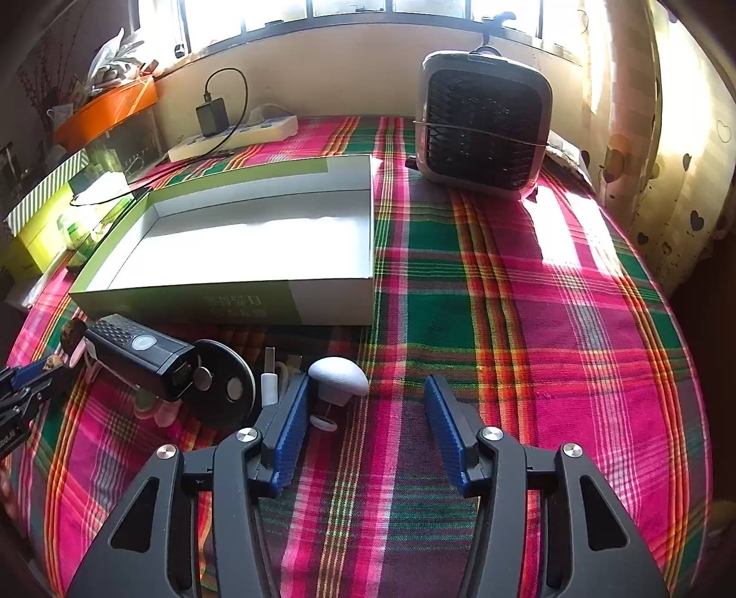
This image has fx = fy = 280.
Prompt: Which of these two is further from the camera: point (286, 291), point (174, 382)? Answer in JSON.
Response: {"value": "point (286, 291)"}

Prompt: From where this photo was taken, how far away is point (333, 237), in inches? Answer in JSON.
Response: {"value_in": 7.7}

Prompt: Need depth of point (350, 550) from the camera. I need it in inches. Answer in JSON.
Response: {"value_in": 3.3}

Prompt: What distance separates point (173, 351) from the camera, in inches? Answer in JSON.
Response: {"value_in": 4.0}

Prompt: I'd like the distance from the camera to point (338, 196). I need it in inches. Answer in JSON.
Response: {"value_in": 9.1}

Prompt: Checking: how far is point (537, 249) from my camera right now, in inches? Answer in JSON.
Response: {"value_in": 7.5}

